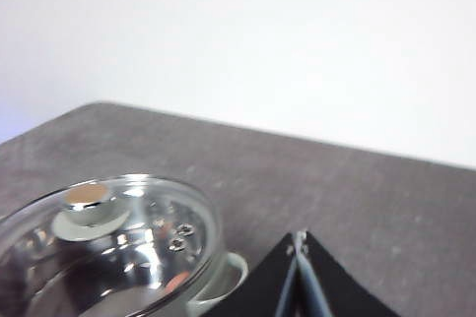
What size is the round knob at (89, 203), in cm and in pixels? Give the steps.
Physical span ≈ 4.2 cm
Opposite edges: (89, 183), (89, 225)
Span in the image = 225 − 183 = 42 px
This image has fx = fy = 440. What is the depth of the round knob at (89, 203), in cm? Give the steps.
Distance = focal length × physical span / span in the image = 440 × 4.2 / 42 = 44.0 cm
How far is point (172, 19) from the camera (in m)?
0.936
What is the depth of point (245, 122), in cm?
98.9
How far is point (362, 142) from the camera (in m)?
0.899
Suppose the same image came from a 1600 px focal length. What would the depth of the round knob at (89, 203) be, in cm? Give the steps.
Distance = focal length × physical span / span in the image = 1600 × 4.2 / 42 = 160.0 cm
